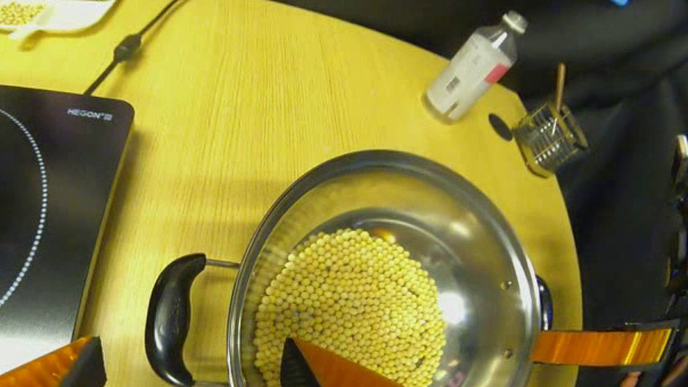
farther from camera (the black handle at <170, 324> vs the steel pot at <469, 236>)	The steel pot
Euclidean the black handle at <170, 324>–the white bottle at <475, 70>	0.415 meters
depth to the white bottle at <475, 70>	0.391 meters
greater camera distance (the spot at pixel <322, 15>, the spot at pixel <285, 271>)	The spot at pixel <322, 15>
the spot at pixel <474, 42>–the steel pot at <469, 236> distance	0.250 meters
